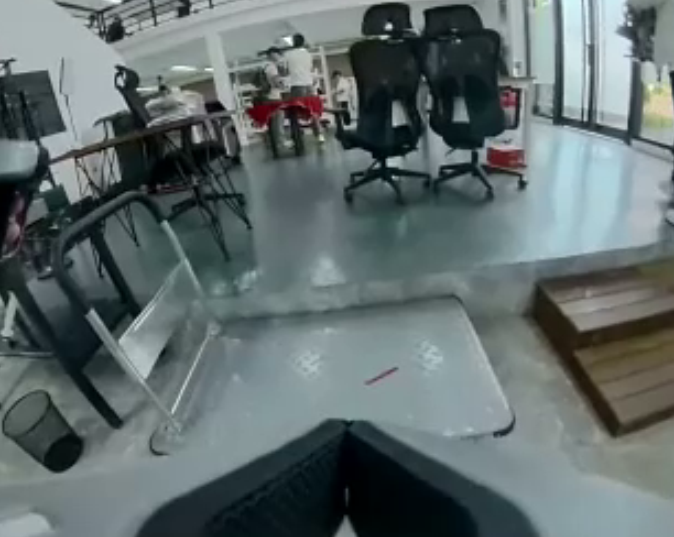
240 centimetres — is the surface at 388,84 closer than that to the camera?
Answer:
Yes
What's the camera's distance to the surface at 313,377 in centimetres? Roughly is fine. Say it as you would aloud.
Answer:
One hundred ten centimetres
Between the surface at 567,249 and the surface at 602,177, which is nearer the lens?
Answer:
The surface at 567,249
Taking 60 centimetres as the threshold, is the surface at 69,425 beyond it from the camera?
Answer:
Yes
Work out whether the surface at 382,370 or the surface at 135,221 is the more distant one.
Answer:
The surface at 135,221
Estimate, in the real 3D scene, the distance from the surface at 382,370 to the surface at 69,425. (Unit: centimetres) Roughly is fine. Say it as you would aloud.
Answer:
One hundred twenty-eight centimetres
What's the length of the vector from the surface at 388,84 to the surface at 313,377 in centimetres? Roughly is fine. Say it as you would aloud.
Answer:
One hundred sixty-six centimetres
